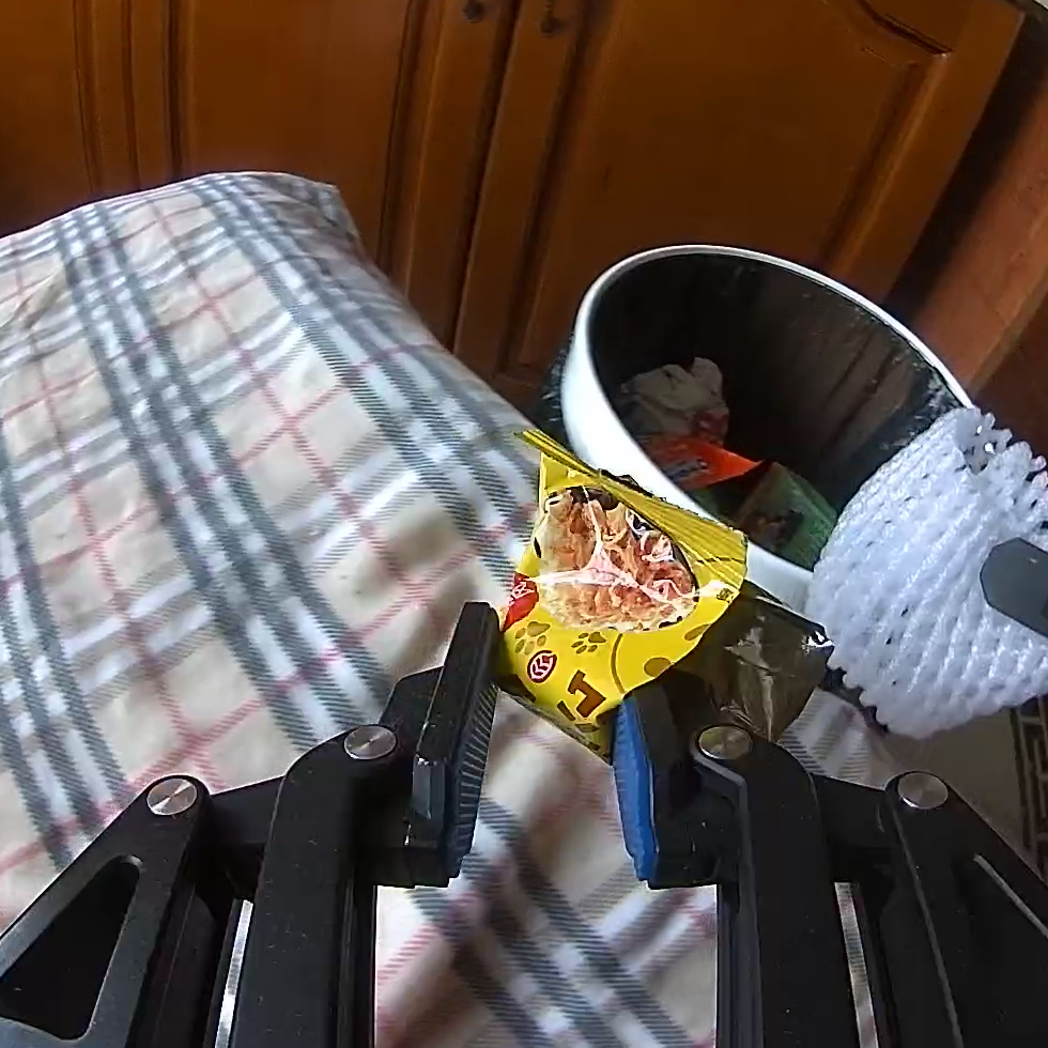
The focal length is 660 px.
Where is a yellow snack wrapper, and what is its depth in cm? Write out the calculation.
Pixel: (625, 578)
Edges: (534, 708), (642, 491)
Size in the image = √((642 − 534)² + (708 − 491)²) = 242 px
True size ≈ 4.1 cm
Depth = focal length × true size ÷ size in the image = 660 × 4.1 ÷ 242 = 11.2 cm
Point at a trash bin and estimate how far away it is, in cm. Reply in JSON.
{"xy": [827, 384], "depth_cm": 35.2}
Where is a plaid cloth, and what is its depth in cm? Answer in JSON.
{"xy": [132, 495], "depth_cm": 18.6}
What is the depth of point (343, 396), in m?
0.22
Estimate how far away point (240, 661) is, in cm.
16.0
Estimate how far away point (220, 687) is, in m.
0.15
